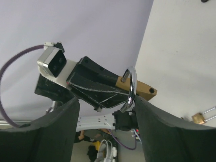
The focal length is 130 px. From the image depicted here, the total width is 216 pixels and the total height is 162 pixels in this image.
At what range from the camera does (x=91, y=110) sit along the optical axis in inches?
36.93

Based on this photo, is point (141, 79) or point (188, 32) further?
point (141, 79)

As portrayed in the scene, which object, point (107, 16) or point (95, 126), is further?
point (107, 16)

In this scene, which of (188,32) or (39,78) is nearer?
(39,78)

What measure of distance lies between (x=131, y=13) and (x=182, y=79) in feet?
1.663

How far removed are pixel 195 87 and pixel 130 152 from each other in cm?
50.2

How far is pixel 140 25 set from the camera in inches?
30.95

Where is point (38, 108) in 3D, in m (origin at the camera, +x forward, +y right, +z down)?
(0.810, -0.432, 0.162)

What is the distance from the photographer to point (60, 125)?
0.088 m

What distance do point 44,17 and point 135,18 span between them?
49.4 cm

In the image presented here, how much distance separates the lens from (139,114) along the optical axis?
4.93 inches

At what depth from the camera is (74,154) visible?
2814 mm

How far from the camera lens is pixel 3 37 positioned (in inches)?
25.32

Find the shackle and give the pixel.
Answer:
(131, 88)

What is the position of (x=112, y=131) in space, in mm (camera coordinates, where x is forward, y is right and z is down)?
(985, 34, 363)

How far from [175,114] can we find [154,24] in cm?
44.2

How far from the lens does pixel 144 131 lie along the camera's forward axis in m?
0.108

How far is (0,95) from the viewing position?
730mm
